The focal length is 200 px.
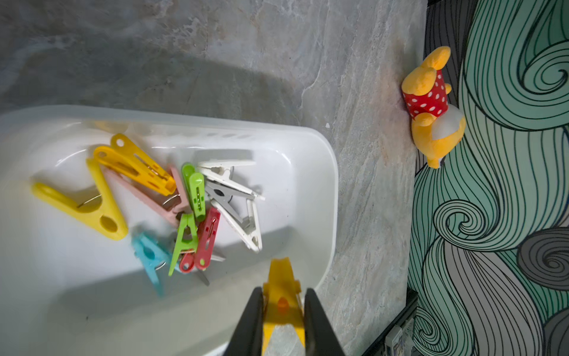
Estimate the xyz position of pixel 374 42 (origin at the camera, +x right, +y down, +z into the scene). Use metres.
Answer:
(0.159, -0.221, 0.337)

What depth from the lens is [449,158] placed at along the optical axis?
49.6cm

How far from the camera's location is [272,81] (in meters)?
0.23

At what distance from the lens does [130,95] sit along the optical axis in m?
0.16

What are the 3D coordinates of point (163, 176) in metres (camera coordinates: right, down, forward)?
(-0.097, -0.004, 0.164)

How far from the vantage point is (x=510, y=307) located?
45.1 centimetres

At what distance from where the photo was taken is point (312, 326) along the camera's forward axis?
2.73 inches

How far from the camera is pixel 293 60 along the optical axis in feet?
0.81

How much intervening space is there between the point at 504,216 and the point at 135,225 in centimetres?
67.4

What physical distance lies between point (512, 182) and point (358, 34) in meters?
0.44

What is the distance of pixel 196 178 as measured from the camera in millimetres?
169

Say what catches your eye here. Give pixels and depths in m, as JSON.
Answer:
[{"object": "yellow peg", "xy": [282, 277], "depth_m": 0.092}]

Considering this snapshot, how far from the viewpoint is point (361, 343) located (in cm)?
42.5

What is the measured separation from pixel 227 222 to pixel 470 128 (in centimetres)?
57.3

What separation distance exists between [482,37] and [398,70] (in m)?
0.21

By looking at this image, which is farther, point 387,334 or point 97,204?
point 387,334

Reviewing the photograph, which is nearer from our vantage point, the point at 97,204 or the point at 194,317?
the point at 97,204
